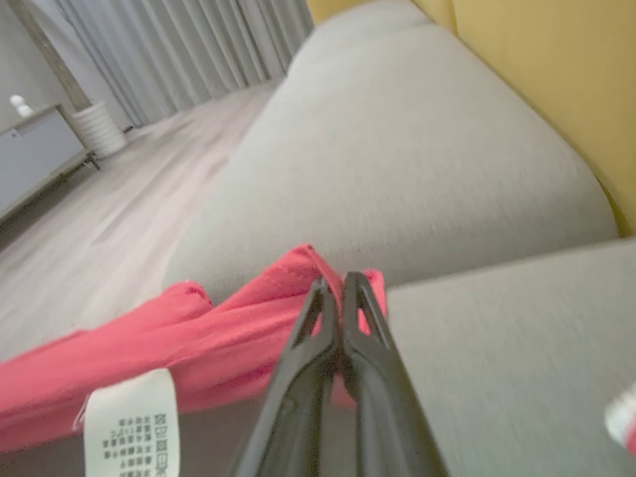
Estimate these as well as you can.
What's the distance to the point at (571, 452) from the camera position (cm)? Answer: Close to 16.4 centimetres.
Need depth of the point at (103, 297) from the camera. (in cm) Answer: I'd estimate 129.3 centimetres.
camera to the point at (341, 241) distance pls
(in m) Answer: Approximately 0.436 metres.
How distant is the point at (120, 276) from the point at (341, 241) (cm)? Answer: They're about 116.4 centimetres apart.
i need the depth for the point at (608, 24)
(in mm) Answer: Its depth is about 363 millimetres.
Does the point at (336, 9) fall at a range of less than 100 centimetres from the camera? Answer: No
